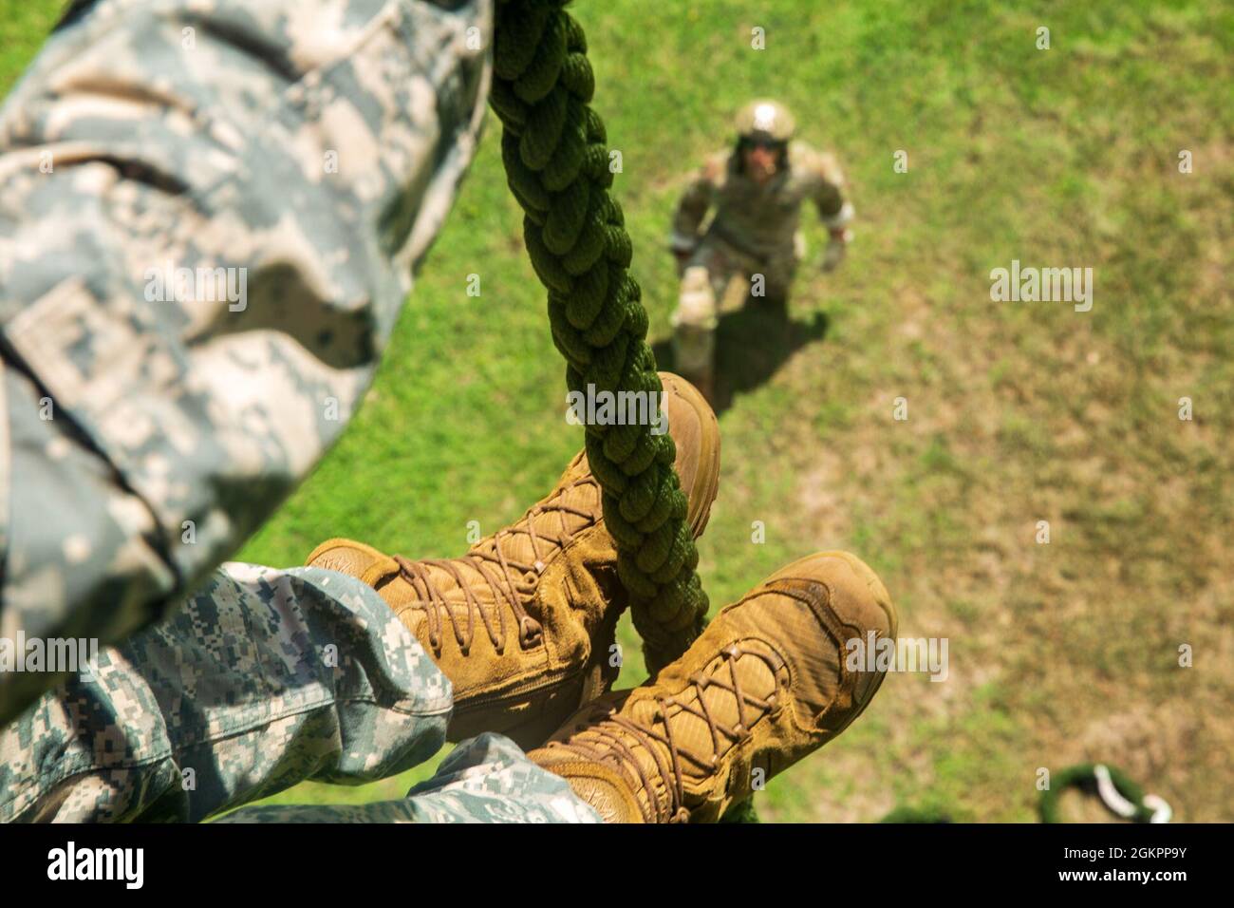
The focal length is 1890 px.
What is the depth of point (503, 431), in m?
1.893
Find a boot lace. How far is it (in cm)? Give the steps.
Location: (667, 740)
Endpoints: (618, 767), (781, 664)
Apparent span = sqrt((781 - 618)^2 + (767 - 664)^2) = 193 px
Physical span: about 13.6 cm
Depth = focal length * physical span / apparent span = 1890 * 13.6 / 193 = 133.2 cm
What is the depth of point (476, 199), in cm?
200.7
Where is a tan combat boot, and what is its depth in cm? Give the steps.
Location: (533, 591)
Endpoints: (440, 669), (719, 435)
Apparent span = sqrt((719 - 440)^2 + (669 - 435)^2) = 364 px
Physical span: about 26.2 cm
Depth = focal length * physical span / apparent span = 1890 * 26.2 / 364 = 136.0 cm
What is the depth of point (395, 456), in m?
1.884
